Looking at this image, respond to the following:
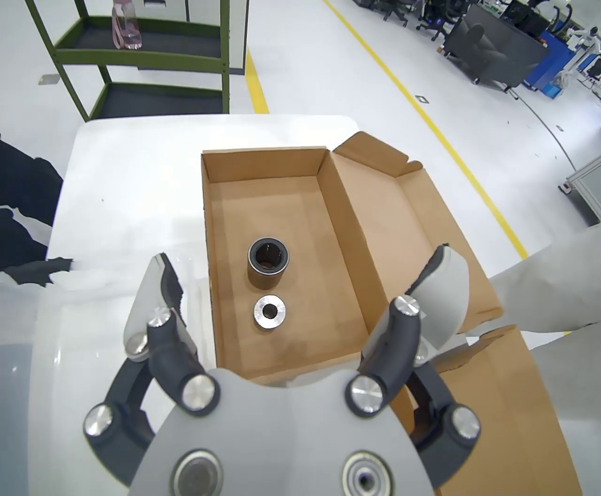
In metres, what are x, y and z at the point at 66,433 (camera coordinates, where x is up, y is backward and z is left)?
(-0.219, -0.222, 0.254)

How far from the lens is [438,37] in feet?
9.796

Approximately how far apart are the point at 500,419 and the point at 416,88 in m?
2.560

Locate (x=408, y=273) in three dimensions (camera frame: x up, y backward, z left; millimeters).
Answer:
(-51, -331, -172)

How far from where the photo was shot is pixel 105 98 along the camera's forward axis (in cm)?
109.1

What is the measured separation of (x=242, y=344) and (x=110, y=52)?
1.128m

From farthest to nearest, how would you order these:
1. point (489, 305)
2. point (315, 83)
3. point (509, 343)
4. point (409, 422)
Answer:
point (315, 83), point (489, 305), point (509, 343), point (409, 422)

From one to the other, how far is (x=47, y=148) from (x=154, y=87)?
2.034 ft

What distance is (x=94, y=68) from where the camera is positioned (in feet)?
4.444

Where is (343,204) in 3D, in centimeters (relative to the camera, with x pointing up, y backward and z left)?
(5.5, -35.8, -8.0)

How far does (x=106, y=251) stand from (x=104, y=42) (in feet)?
3.636

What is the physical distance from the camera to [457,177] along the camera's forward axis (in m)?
1.514

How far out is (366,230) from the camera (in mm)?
323

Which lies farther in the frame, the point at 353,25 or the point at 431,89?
the point at 353,25

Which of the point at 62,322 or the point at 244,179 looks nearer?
the point at 62,322

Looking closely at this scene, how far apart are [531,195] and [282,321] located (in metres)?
2.387

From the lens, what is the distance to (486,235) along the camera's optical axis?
1.325m

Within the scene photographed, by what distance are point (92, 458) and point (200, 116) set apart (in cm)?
56.2

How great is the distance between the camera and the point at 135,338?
81 millimetres

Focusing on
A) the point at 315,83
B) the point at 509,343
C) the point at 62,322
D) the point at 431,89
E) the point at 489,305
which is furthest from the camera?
the point at 431,89

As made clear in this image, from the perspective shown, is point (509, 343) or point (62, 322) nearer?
point (62, 322)

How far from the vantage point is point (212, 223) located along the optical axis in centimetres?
35.2

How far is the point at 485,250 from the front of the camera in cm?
126.9
